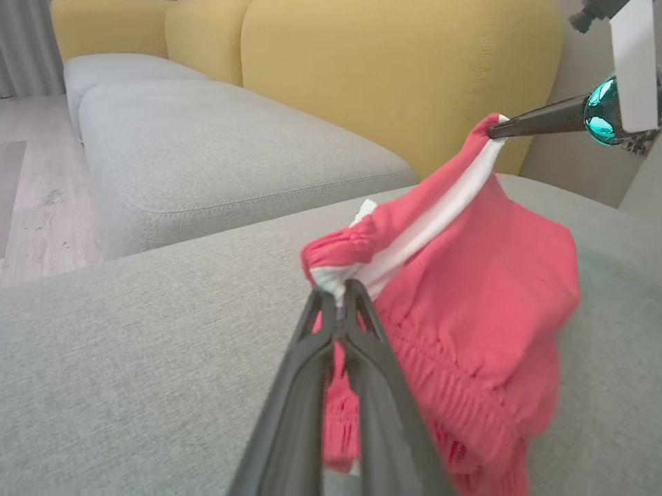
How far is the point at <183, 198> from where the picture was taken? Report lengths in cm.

47.9 centimetres

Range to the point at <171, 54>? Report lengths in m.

2.104 metres

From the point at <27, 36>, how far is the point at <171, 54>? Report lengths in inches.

50.3 inches

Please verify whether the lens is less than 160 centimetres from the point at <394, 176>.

yes

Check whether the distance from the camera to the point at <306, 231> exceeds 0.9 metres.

no

